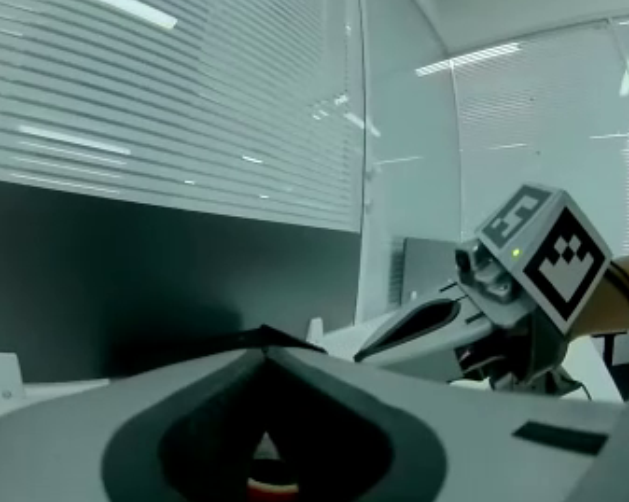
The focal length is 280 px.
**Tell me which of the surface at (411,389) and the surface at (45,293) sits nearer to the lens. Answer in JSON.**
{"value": "surface at (411,389)"}

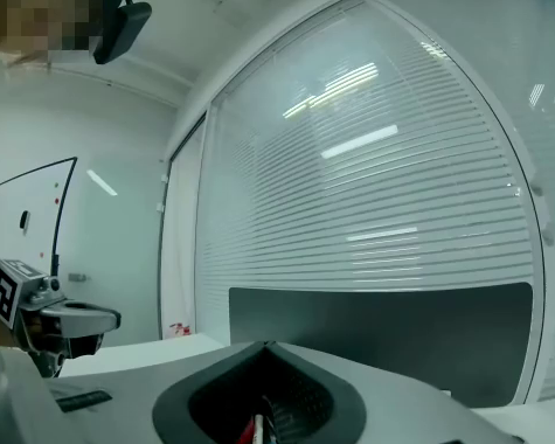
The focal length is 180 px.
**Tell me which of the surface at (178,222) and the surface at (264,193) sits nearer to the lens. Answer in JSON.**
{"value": "surface at (264,193)"}

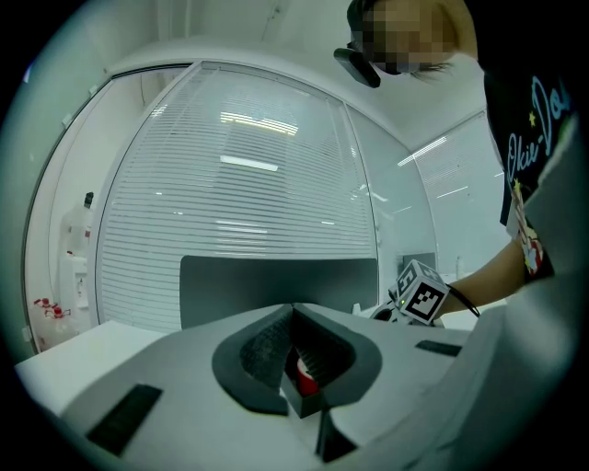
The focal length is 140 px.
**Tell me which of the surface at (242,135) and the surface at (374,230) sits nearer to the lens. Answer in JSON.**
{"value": "surface at (242,135)"}

